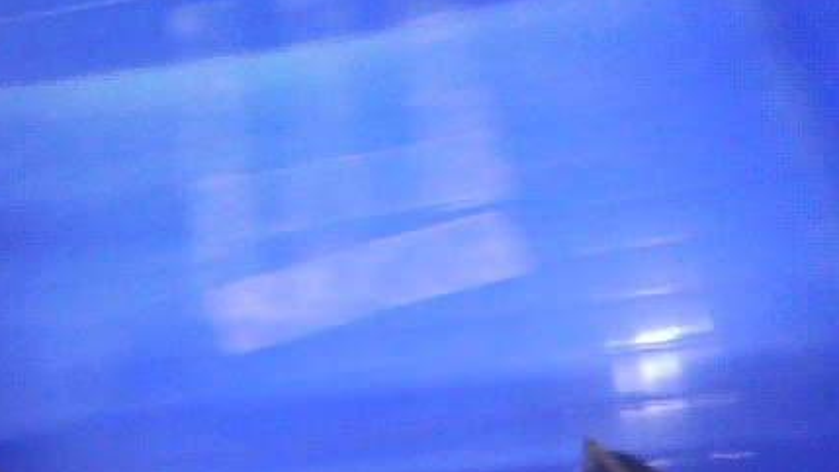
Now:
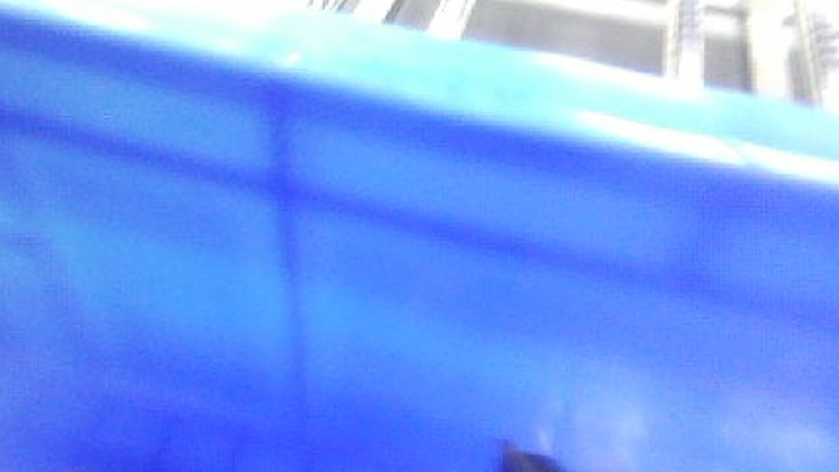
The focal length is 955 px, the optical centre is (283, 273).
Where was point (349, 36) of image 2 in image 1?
out of view
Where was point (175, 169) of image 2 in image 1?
out of view
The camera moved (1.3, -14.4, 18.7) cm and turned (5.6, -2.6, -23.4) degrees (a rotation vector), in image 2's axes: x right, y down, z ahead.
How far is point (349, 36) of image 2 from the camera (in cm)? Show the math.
In image 1: out of view, so can't triangulate
Depth by eye ≈ 15.5 cm
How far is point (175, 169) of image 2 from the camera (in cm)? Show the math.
In image 1: out of view, so can't triangulate
Depth by eye ≈ 17.7 cm
